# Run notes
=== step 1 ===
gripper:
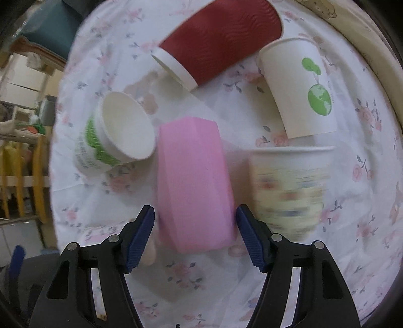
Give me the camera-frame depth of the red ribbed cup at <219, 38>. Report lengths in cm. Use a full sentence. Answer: Looking through the camera, the red ribbed cup at <219, 38> is about 10.1 centimetres away.
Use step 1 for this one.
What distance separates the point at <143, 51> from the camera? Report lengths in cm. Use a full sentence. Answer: Judging by eye, the point at <143, 51> is 16.8 centimetres from the camera.
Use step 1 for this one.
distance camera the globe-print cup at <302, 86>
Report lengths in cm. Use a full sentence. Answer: The estimated depth of the globe-print cup at <302, 86> from the camera is 8.4 centimetres.
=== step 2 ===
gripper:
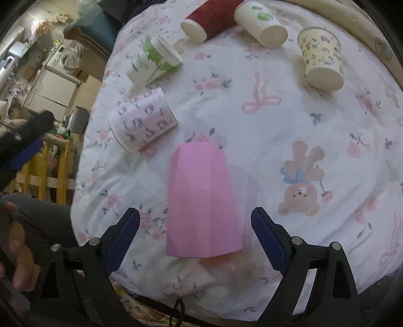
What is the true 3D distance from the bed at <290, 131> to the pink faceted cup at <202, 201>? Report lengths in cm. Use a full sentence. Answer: The distance of the bed at <290, 131> from the pink faceted cup at <202, 201> is about 12.2 centimetres.
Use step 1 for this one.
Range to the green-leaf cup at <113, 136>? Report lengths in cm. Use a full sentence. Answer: The green-leaf cup at <113, 136> appears at a camera distance of 10.6 centimetres.
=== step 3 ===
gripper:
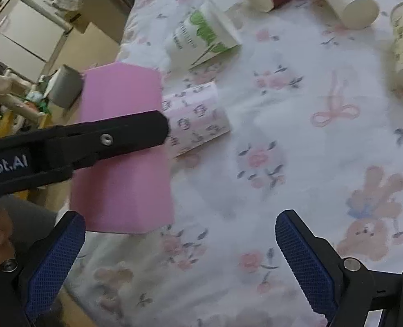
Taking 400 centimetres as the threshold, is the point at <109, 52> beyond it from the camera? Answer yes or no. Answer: no
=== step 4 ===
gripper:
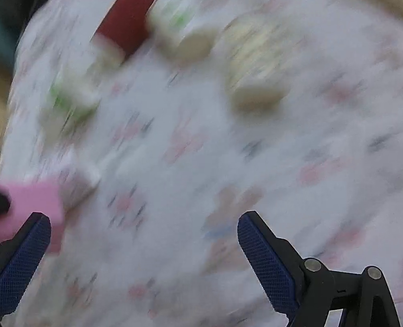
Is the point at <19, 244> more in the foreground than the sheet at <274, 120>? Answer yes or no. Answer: yes
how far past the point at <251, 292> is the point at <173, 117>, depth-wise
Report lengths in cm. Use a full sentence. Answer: The depth of the point at <173, 117> minus the depth of the point at <251, 292> comes out to 9.8 centimetres.
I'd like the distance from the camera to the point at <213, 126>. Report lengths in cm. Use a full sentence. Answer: From the viewpoint of this photo, the point at <213, 126> is 25.8 centimetres away.
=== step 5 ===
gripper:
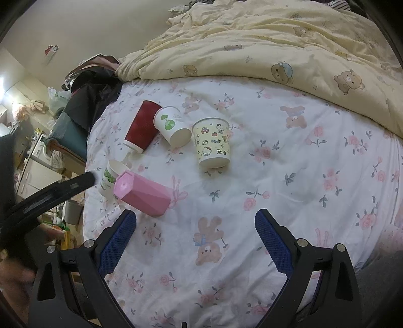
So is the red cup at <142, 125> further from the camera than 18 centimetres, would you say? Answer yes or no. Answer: yes
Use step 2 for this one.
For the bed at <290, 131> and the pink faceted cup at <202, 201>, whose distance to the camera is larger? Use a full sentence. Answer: Of the pair the bed at <290, 131> and the pink faceted cup at <202, 201>, the one farther out is the bed.
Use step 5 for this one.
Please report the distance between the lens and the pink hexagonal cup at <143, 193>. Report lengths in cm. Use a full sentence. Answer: From where the picture was taken, the pink hexagonal cup at <143, 193> is about 23.9 centimetres away.
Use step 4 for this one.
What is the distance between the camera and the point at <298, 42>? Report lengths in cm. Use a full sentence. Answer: The estimated depth of the point at <298, 42> from the camera is 25.2 centimetres.
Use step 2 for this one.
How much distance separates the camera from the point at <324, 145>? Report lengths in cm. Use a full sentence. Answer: The distance from the camera to the point at <324, 145> is 12.6 centimetres.
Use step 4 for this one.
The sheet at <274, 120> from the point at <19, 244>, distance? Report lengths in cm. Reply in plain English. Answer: Straight-line distance, the sheet at <274, 120> to the point at <19, 244>: 23.3 centimetres.
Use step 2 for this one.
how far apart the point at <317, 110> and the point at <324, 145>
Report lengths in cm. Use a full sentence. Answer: A string stretched from the point at <317, 110> to the point at <324, 145> would measure 4.6 centimetres.
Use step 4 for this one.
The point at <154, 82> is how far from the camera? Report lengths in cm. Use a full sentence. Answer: The camera is separated from the point at <154, 82> by 30.4 centimetres.
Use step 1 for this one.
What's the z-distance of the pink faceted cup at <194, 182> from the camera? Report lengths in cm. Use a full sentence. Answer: The range from the camera to the pink faceted cup at <194, 182> is 10.0 centimetres.
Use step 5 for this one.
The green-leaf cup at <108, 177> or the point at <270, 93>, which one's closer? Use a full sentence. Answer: Weighing the point at <270, 93> against the green-leaf cup at <108, 177> for camera distance, the nearer is the point at <270, 93>.
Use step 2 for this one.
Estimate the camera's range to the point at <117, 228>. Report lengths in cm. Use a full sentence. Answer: From the lens, the point at <117, 228> is about 8.4 centimetres away.
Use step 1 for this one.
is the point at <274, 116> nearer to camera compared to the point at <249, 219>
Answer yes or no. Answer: no
